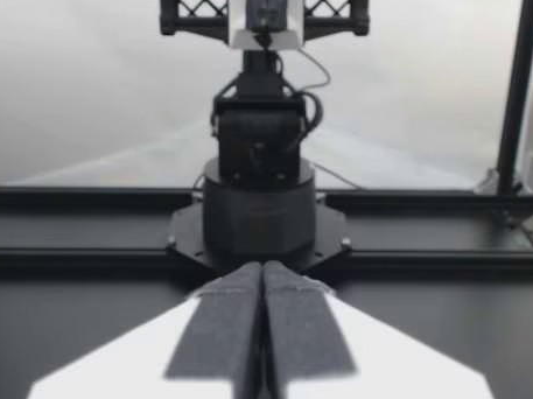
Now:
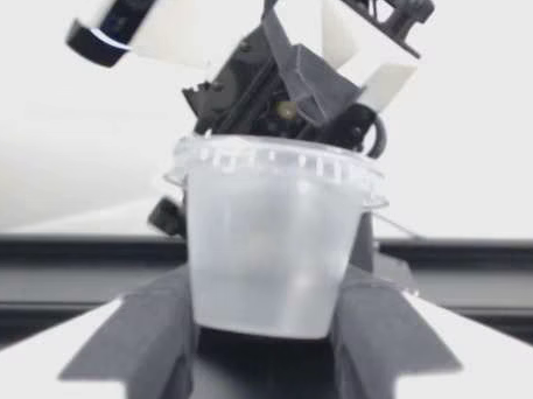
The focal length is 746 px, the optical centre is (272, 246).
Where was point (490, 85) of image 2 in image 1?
[417, 64]
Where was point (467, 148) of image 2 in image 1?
[398, 115]
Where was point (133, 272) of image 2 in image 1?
[130, 219]
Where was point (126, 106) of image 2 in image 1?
[118, 79]
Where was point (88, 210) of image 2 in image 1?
[88, 164]
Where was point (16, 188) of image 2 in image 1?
[28, 147]
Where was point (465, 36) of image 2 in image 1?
[397, 25]
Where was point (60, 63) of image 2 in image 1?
[62, 44]
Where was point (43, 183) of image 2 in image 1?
[50, 143]
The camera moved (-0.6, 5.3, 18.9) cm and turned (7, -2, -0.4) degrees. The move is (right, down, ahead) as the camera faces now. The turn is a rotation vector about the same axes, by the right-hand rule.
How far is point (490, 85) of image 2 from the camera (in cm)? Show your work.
In image 1: (417, 64)
Lens distortion: small
Without the rotation = (417, 64) rotated by (-7, 2, 0.4) degrees = (442, 158)
Disparity in y = 158 - 85 = 73 px
Pixels from centre = 158 - 246 = -88 px
Depth = (focal length * move down - pixels from centre * move ahead) / disparity = (746 * 5.3 - (-88) * 18.9) / 73 = (3953.8 - (-1663.2)) / 73 = 5617 / 73 = 76.9 cm
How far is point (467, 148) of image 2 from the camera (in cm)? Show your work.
In image 1: (398, 115)
Lens distortion: small
Without the rotation = (398, 115) rotated by (-7, 2, 0.4) degrees = (424, 208)
Disparity in y = 208 - 148 = 60 px
Pixels from centre = 208 - 246 = -38 px
Depth = (focal length * move down - pixels from centre * move ahead) / disparity = (746 * 5.3 - (-38) * 18.9) / 60 = (3953.8 - (-718.2)) / 60 = 4672 / 60 = 77.9 cm
